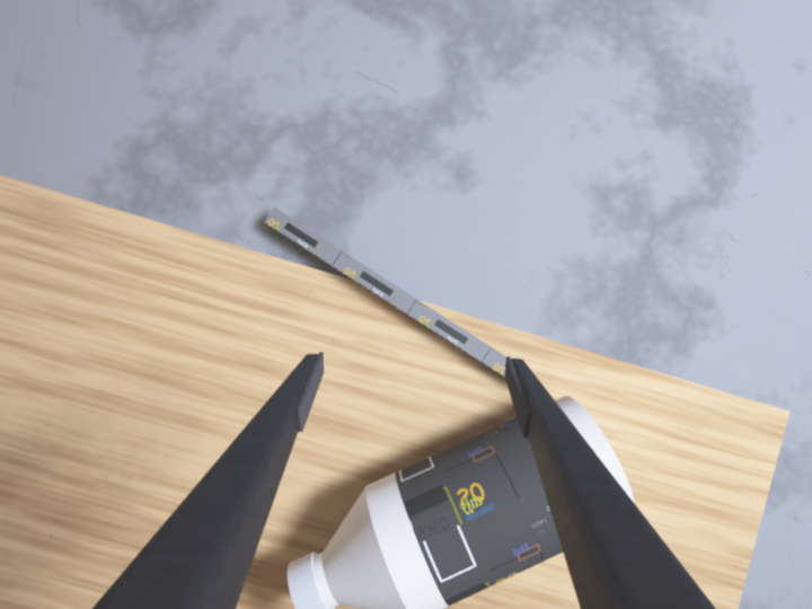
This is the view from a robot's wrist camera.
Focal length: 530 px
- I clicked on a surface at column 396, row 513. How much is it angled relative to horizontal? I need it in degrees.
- 45°.
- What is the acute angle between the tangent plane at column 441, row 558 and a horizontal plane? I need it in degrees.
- 1°.
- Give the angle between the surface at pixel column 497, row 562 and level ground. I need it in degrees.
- 23°.
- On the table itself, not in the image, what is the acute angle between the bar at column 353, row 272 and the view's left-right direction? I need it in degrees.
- 33°.
